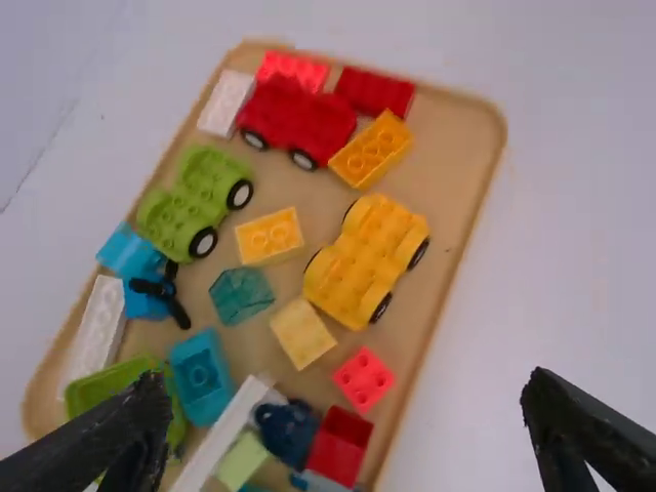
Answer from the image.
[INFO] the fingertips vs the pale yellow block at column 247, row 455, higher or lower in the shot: higher
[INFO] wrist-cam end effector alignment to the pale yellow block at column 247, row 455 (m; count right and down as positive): (-0.056, 0.153)
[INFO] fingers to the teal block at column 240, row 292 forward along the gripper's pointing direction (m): 0.179
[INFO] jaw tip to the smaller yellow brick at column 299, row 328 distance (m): 0.193
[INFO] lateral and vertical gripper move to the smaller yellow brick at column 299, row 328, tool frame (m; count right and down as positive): (-0.027, 0.103)
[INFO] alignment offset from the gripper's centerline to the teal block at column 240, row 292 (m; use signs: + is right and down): (-0.071, 0.084)
